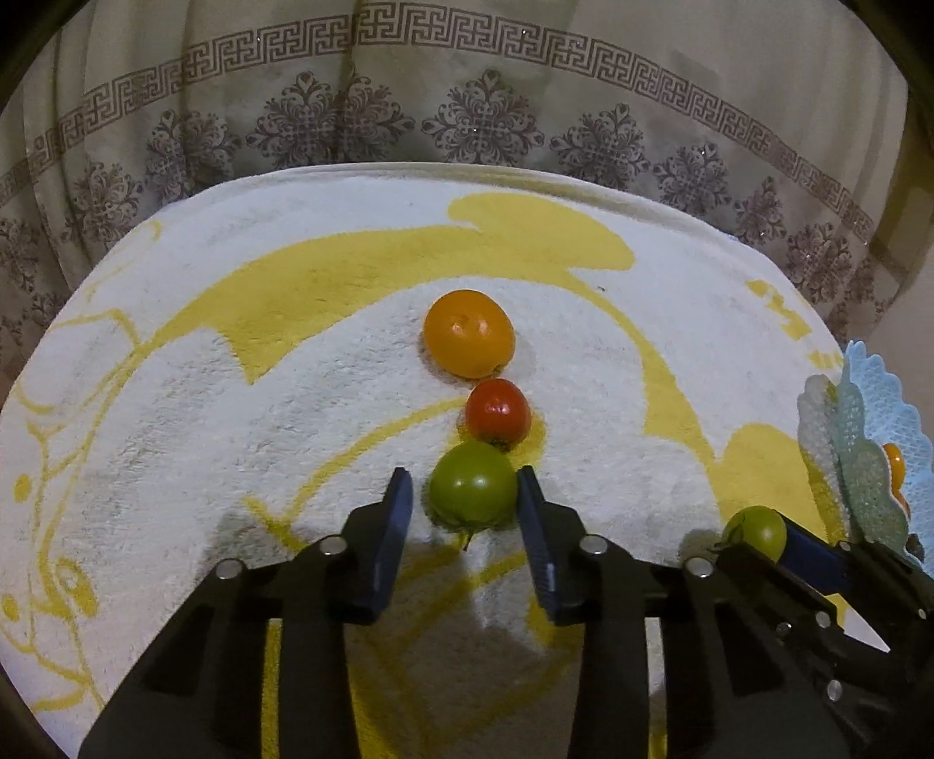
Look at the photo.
Range to the orange fruit? A rough figure will do. Answer in a sentence. Answer: The distance between the lens and the orange fruit is 15 cm.
Range to the green tomato @ (473,487)? A rough figure will do. Answer in a sentence. Answer: The distance between the lens and the green tomato @ (473,487) is 11 cm.
Range to the yellow-and-white towel? A rough figure will do. Answer in a sentence. Answer: The distance between the lens and the yellow-and-white towel is 14 cm.
Range to the red tomato @ (498,416)? A rough figure will do. Answer in a sentence. Answer: The distance between the lens and the red tomato @ (498,416) is 13 cm.
How much jaw opening does the orange fruit require? A rough figure will do. Answer in a sentence. Answer: The real-world width of the orange fruit is close to 4 cm.
